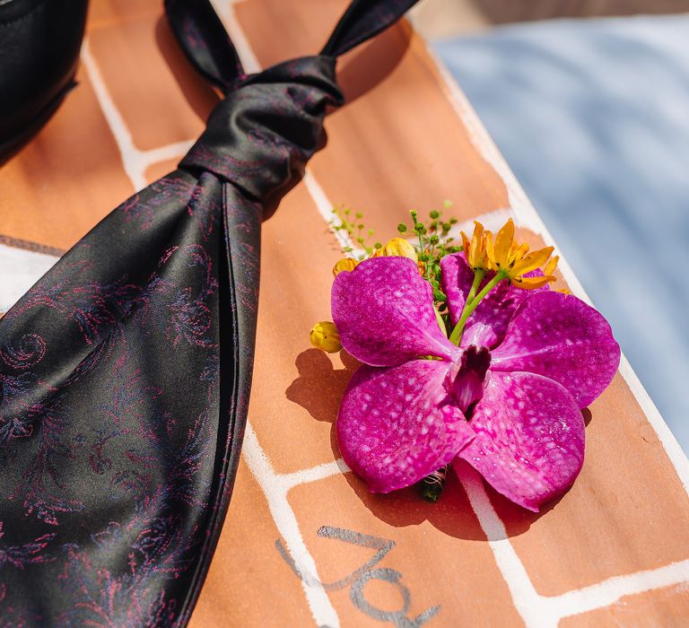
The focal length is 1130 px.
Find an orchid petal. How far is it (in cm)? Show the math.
Position in the image: (527, 438)
Opposite edges: (514, 373), (537, 510)
Apparent size = √((537 - 514)² + (510 - 373)²) = 139 px
Real size ≈ 3.6 cm
Depth = focal length × real size / apparent size = 1130 × 3.6 / 139 = 29.3 cm
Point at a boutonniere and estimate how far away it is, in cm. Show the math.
Position in the image: (464, 362)
Opposite edges: (335, 266), (582, 451)
Apparent size = √((582 - 335)² + (451 - 266)²) = 309 px
Real size ≈ 8.4 cm
Depth = focal length × real size / apparent size = 1130 × 8.4 / 309 = 30.7 cm
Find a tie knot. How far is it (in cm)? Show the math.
Position in the image: (269, 128)
Opposite edges: (221, 177), (334, 60)
Apparent size = √((334 - 221)² + (177 - 60)²) = 163 px
Real size ≈ 5.1 cm
Depth = focal length × real size / apparent size = 1130 × 5.1 / 163 = 35.4 cm
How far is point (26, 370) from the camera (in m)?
0.31
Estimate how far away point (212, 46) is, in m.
0.38
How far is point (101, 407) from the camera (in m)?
0.30
